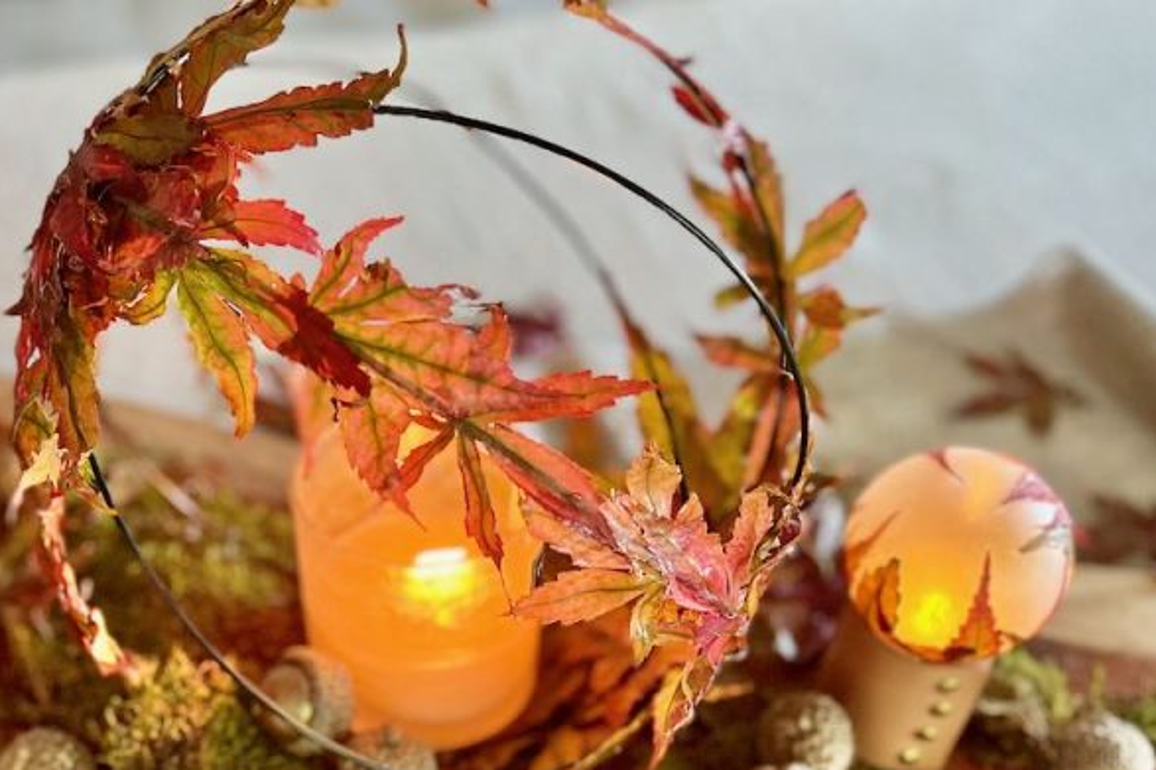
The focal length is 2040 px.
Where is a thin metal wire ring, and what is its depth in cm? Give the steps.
Location: (637, 723)
Edges: (298, 735), (678, 209)
Size in pixels = √((678 − 298)² + (735 − 209)²) = 649 px
Physical size ≈ 15.1 cm
Depth = focal length × physical size ÷ size in pixels = 2040 × 15.1 ÷ 649 = 47.5 cm
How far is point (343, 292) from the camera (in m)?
0.401
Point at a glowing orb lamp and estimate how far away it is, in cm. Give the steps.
Location: (942, 595)
Edges: (869, 761), (999, 455)
Size in pixels = √((999 − 869)² + (761 − 455)²) = 332 px
Physical size ≈ 7.8 cm
Depth = focal length × physical size ÷ size in pixels = 2040 × 7.8 ÷ 332 = 47.9 cm
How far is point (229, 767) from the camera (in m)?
0.514
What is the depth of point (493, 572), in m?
0.492
